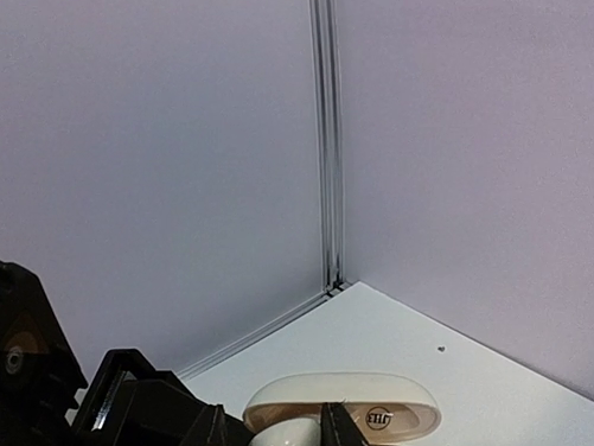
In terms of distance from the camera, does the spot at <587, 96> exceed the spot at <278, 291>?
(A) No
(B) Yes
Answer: A
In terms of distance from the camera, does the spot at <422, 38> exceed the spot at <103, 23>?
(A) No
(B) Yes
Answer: B
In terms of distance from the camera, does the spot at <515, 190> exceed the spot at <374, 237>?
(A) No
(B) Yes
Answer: A
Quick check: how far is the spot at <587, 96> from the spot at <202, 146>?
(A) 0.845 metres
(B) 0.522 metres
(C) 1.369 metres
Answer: B
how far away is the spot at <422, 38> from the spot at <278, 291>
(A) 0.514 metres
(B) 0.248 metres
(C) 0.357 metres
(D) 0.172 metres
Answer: A
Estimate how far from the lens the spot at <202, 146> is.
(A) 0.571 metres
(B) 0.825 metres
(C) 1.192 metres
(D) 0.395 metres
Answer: A
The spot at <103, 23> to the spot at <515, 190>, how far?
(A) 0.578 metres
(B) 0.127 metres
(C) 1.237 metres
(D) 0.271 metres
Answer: A
